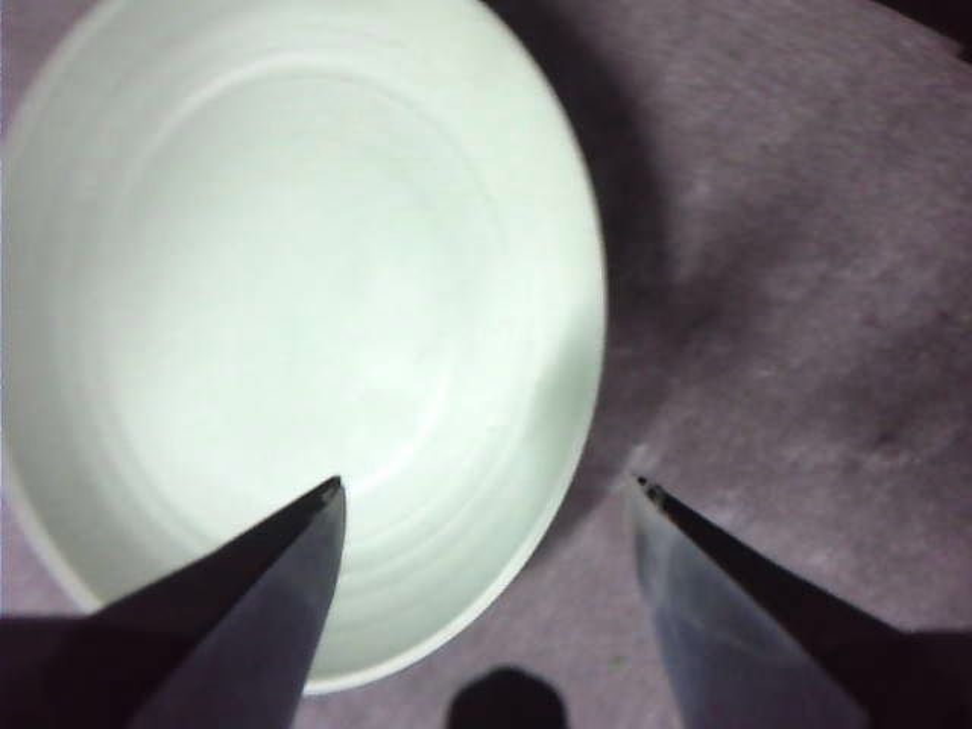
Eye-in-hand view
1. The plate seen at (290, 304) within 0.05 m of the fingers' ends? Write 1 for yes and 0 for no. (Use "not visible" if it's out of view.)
0
